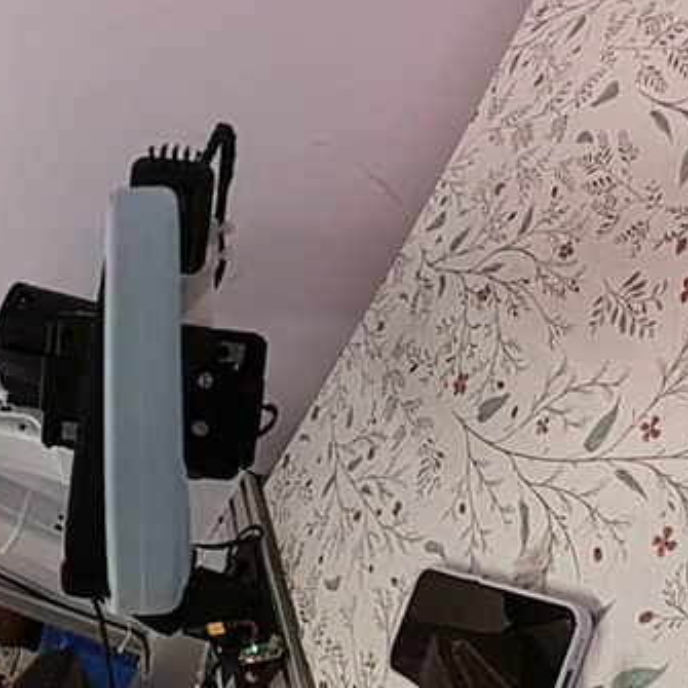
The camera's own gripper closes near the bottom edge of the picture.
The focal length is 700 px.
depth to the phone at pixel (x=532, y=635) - 12.2 in
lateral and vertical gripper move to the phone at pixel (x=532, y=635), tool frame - 5.7 in right; 7.3 in down
